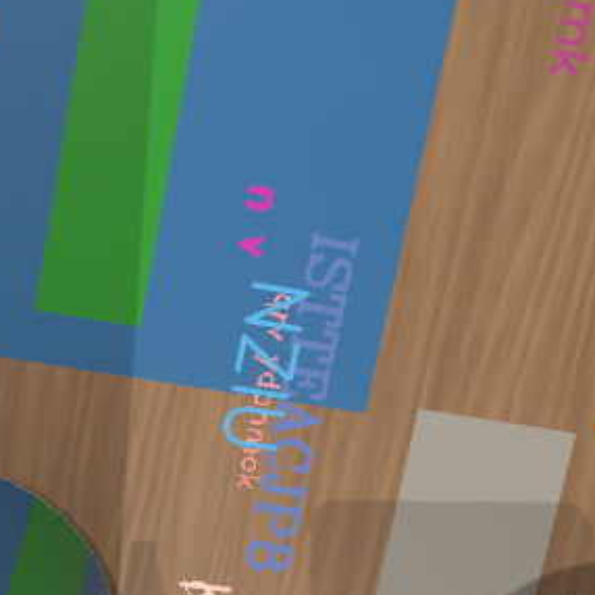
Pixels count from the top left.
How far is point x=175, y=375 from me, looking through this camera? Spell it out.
Twenty-one centimetres
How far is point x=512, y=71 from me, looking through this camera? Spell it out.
Twenty centimetres
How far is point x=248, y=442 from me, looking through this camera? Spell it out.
Twenty-one centimetres
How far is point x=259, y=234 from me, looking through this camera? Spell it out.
Twenty centimetres
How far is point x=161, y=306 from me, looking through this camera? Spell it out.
Twenty-one centimetres
